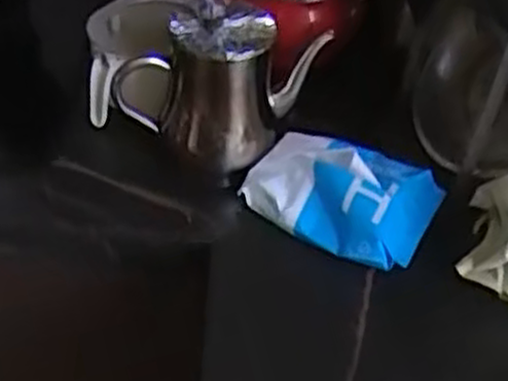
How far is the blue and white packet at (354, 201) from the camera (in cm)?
75.2
